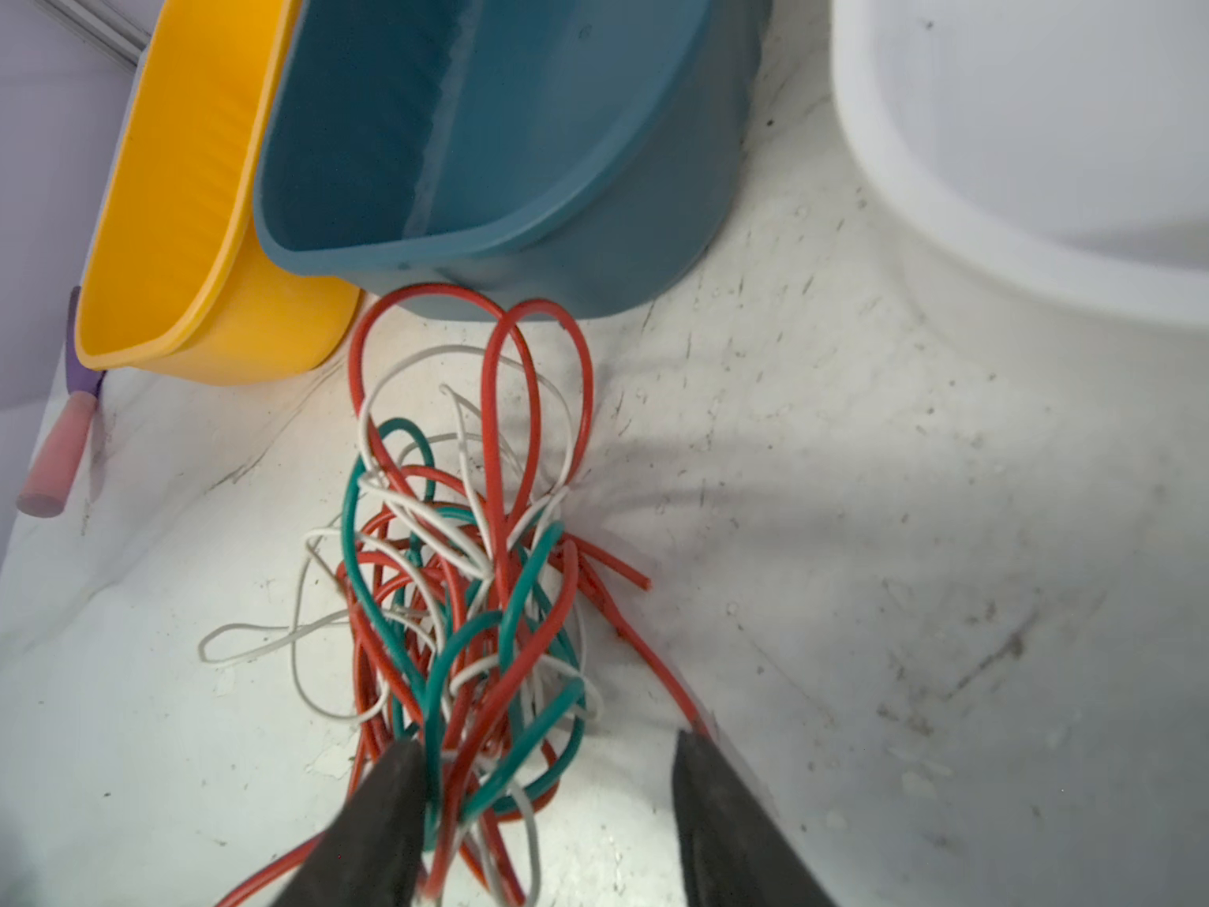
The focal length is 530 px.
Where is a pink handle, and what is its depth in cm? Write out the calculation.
Location: (50, 481)
Opposite edges: (34, 516), (90, 394)
Span in pixels = √((90 - 34)² + (516 - 394)²) = 134 px
Actual span ≈ 9.8 cm
Depth = focal length × actual span / span in pixels = 530 × 9.8 / 134 = 38.8 cm
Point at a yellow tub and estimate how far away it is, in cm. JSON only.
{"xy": [229, 294], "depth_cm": 19.9}
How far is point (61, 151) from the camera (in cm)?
55.3
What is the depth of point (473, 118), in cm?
22.8
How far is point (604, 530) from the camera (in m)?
0.160
